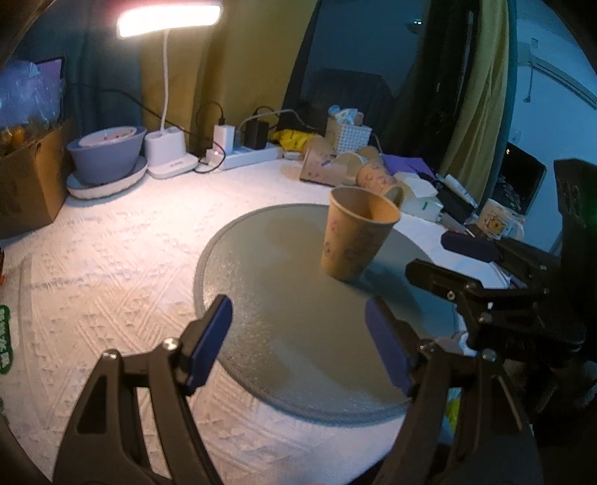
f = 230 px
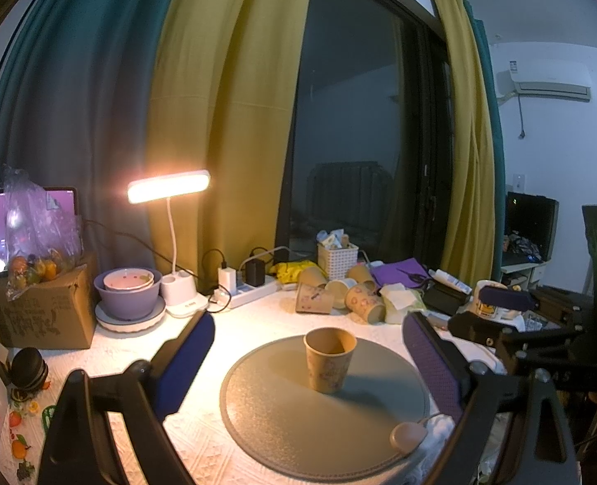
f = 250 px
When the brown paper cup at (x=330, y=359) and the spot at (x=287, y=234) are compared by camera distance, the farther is the spot at (x=287, y=234).
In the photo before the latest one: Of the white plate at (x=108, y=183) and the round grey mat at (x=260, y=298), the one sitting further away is the white plate.
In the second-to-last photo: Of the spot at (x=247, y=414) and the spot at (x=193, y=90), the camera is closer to the spot at (x=247, y=414).
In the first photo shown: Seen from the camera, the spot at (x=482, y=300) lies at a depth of 8.9 centimetres.
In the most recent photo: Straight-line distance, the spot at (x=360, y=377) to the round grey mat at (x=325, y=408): 9.0 centimetres.
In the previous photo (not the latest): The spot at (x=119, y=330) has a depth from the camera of 14.0 centimetres.
